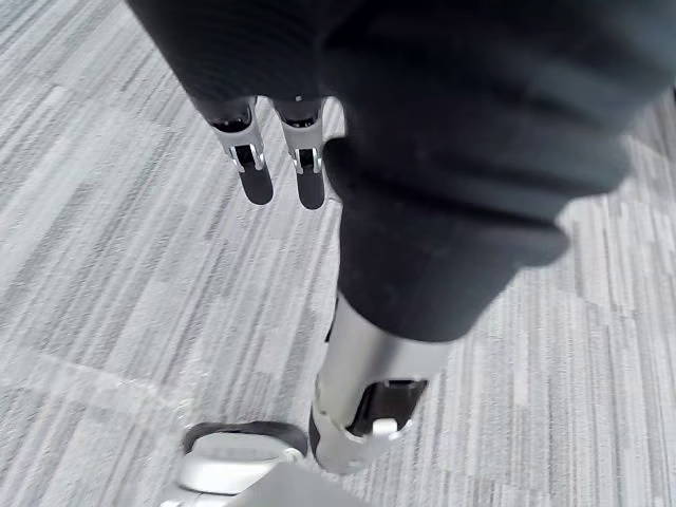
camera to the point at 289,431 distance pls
54.4 cm
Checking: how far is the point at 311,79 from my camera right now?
6.3 cm
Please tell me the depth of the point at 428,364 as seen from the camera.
7.7 cm
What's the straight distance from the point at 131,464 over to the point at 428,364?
57.6 cm
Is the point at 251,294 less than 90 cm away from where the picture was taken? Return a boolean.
true
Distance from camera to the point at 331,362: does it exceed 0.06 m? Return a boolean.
true
